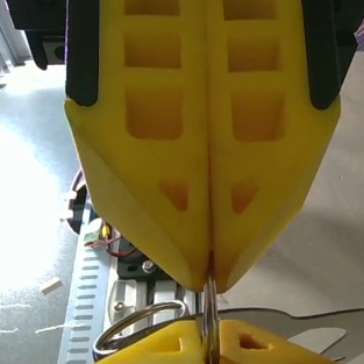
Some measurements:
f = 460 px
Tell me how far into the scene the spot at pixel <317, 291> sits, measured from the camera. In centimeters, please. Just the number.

44.2

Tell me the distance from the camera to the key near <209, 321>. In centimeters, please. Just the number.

8.2

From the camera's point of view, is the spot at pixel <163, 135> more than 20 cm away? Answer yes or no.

No

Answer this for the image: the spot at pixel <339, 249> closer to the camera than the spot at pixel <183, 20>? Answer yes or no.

No

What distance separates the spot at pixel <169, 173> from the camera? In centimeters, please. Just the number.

7.8

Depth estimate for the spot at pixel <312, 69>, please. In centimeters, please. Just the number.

8.3

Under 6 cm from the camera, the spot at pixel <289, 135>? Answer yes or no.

No

